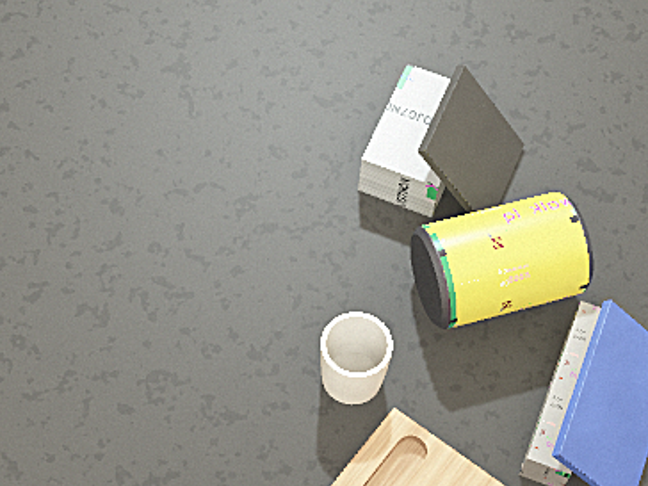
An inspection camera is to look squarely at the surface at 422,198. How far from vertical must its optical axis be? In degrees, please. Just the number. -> 90
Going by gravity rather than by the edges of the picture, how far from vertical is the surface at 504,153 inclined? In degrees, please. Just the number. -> 40
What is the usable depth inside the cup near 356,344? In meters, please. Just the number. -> 0.053
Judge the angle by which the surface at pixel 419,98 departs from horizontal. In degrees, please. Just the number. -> 0
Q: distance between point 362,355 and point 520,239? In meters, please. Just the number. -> 0.137
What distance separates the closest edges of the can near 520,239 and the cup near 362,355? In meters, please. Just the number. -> 0.042
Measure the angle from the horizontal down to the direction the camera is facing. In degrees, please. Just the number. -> 61
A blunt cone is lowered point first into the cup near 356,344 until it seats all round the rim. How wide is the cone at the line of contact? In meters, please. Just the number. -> 0.042
